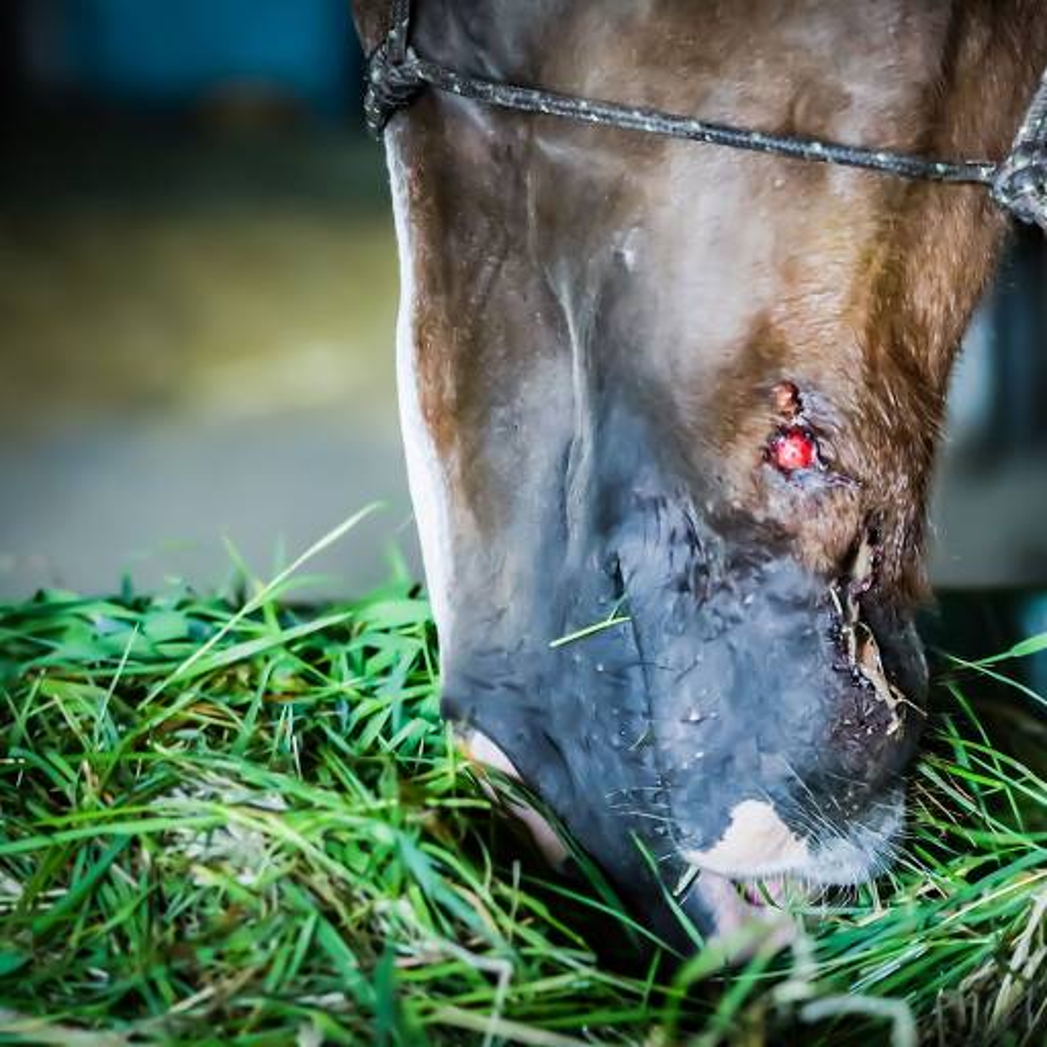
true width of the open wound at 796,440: 18 mm
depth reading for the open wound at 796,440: 665 mm
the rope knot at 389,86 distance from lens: 726 mm
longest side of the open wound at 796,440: 33 mm
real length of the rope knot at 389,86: 33 mm
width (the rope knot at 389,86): 19 mm
